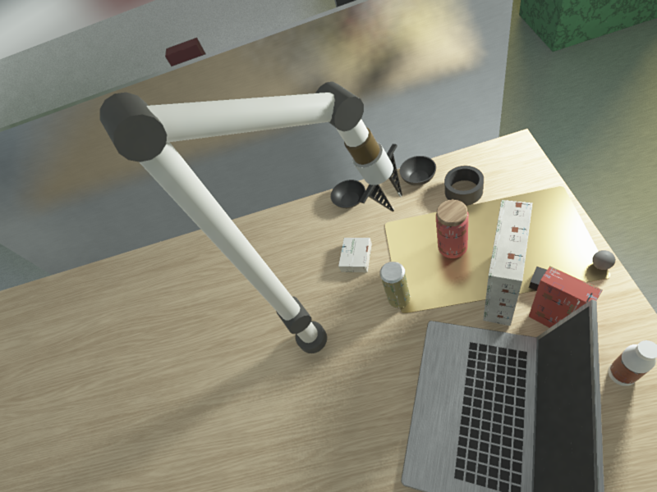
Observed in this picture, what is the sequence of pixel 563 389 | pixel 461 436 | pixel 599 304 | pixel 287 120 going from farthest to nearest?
pixel 599 304 > pixel 461 436 > pixel 563 389 > pixel 287 120

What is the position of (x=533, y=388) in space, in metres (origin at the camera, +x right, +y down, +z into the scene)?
(0.398, 0.277, 0.807)

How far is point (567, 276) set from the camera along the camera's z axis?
75.1 cm

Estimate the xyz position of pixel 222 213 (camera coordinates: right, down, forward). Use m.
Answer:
(-0.148, -0.046, 0.585)

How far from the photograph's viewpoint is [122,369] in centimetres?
108.5

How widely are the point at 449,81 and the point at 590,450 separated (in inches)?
39.78

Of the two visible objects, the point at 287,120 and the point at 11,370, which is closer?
the point at 287,120

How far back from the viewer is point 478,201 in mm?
1086

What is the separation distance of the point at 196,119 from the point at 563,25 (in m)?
2.633

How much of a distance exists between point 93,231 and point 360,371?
1.126 meters

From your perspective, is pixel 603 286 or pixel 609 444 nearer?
pixel 609 444

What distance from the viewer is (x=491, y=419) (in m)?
0.796

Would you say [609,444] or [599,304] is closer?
[609,444]

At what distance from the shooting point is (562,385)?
2.303ft

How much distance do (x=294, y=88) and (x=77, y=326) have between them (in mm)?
926

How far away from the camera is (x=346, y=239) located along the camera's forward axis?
109.1 centimetres

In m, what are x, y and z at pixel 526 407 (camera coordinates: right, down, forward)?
(0.378, 0.308, 0.792)

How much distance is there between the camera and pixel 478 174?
1073 millimetres

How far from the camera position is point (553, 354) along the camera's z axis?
0.762 meters

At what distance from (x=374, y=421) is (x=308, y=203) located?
0.635 meters

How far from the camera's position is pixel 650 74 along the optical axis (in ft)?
7.222

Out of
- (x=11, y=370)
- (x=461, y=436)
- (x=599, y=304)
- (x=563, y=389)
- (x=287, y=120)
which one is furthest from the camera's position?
(x=11, y=370)

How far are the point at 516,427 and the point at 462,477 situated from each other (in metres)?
0.138
